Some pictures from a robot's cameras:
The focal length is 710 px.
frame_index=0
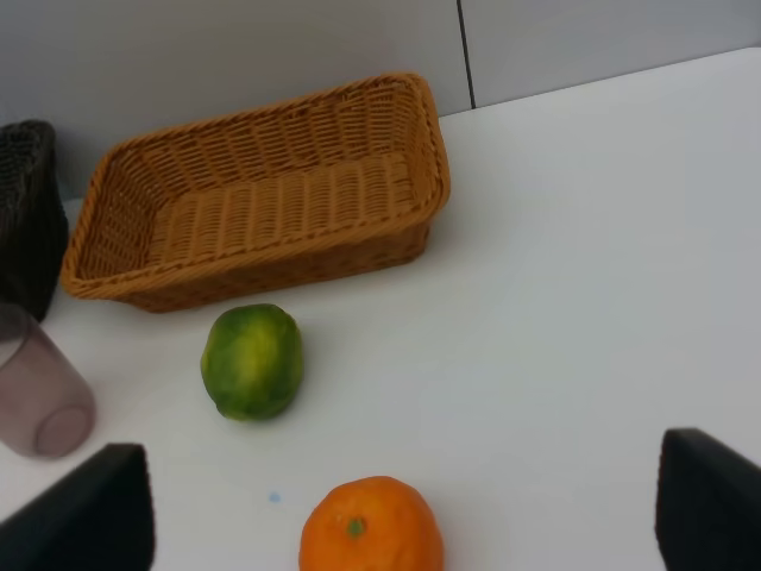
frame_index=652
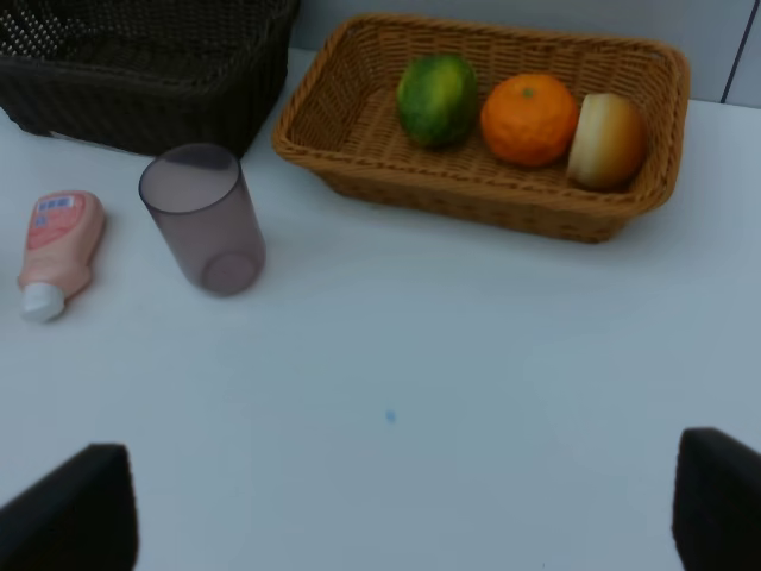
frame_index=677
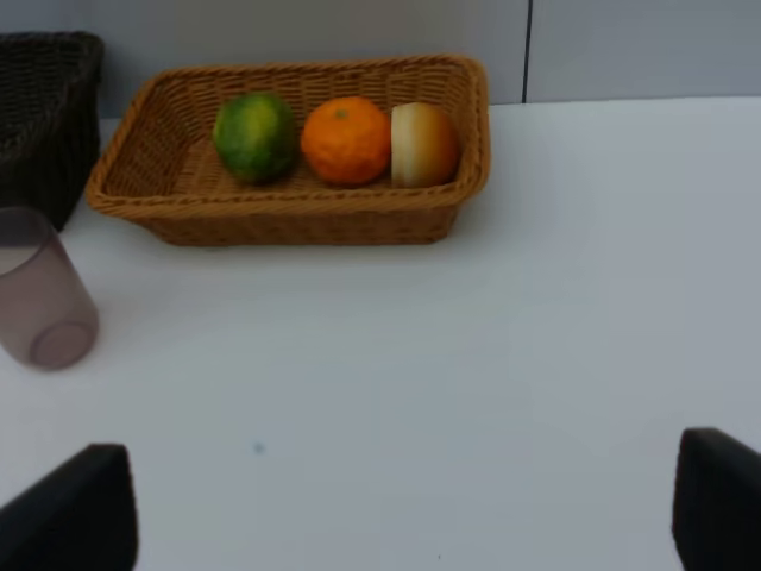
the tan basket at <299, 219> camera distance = 467 mm
